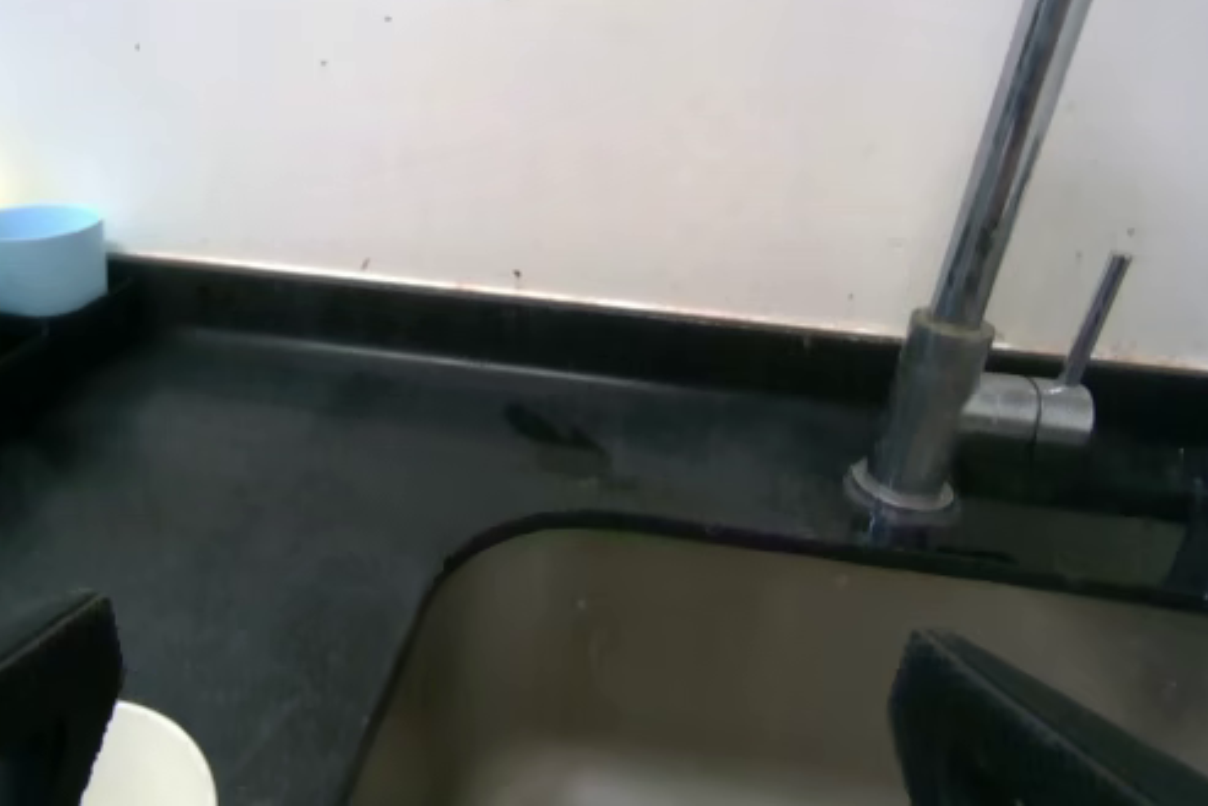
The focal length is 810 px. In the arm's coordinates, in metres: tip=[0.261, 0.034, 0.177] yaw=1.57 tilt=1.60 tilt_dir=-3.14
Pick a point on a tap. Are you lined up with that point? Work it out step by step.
Tap: pixel (947, 398)
Where the gripper would land if lowered straight down: below the picture
Gap right in the picture ≈ 0.201 m
Gap up in the picture ≈ 0.256 m
Picture right, in the arm's axes = (cos(yaw), sin(yaw)) = (cos(1.57), sin(1.57)) = (0.001, 1.000)
Picture up, in the arm's axes = (-sin(yaw), cos(yaw)) = (-1.000, 0.001)
Move = gap right · picture right + gap up · picture up = 0.201 · (0.001, 1.000) + 0.256 · (-1.000, 0.001) = (-0.256, 0.201) m
Target = tip + move = (0.261, 0.034) + (-0.256, 0.201) = (0.005, 0.235) m
Distance to move = √((-0.256)² + 0.201²) = 0.325 m
Lined up (within 0.02 m)? 0.325 ≥ 0.02, so no
